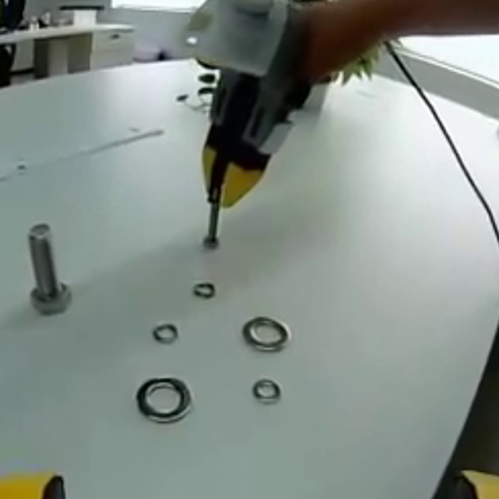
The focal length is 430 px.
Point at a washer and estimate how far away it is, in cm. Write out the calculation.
Pixel: (156, 385)
Endpoints: (138, 400), (191, 400)
Apparent span = 191 - 138 = 53 px
Physical span ≈ 3.4 cm
Depth = focal length * physical span / apparent span = 430 * 3.4 / 53 = 27.6 cm
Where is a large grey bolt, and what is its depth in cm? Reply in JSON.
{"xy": [52, 295], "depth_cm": 30.5}
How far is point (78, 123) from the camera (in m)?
0.683
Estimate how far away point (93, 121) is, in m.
0.693
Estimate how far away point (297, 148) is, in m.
0.695
